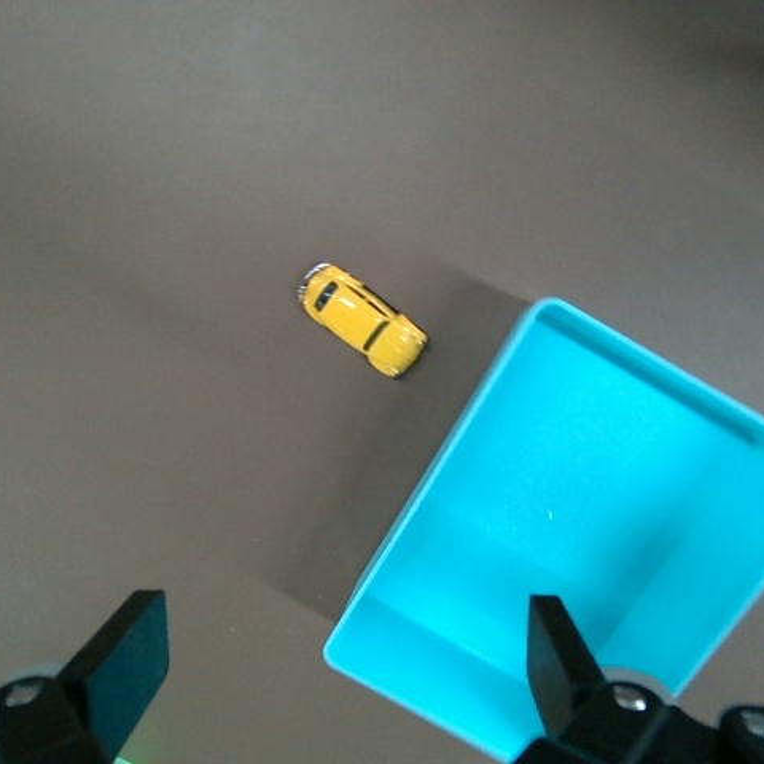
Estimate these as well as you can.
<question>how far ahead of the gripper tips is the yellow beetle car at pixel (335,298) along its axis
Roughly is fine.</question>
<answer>About 33 cm.</answer>
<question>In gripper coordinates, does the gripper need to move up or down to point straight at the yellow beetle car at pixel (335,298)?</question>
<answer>Up.</answer>
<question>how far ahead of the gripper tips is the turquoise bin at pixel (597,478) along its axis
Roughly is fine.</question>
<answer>About 35 cm.</answer>
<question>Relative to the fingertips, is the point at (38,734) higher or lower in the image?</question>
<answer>Lower.</answer>
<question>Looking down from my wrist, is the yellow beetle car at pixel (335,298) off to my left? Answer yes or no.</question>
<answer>Yes</answer>
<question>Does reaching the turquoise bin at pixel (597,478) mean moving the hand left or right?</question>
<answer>Right!</answer>
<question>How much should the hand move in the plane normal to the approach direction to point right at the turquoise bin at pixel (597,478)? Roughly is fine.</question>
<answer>Right 19 cm, down 6 cm.</answer>
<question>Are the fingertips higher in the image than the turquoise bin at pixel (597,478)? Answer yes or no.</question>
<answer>No.</answer>
